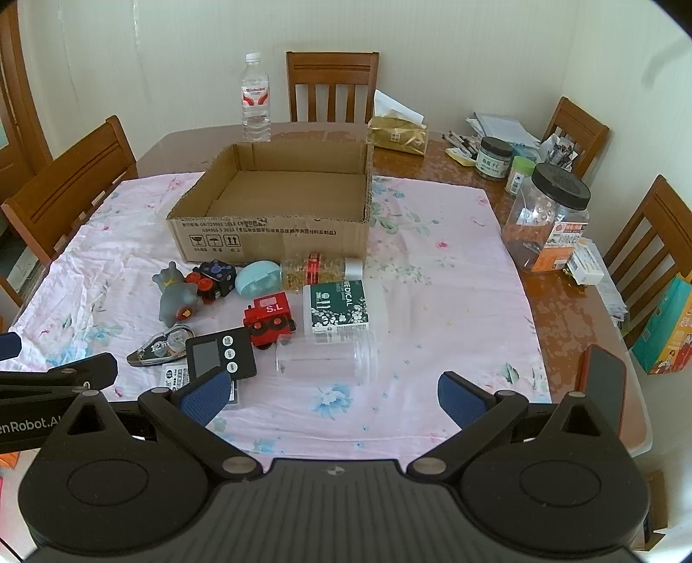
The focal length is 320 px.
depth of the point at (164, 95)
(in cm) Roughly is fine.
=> 120 centimetres
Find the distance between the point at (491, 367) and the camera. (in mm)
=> 318 millimetres
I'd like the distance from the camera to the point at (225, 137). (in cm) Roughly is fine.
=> 71 centimetres
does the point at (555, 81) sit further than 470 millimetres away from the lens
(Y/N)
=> Y
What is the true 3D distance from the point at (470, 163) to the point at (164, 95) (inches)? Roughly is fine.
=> 58 inches
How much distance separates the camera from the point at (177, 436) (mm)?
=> 63 millimetres
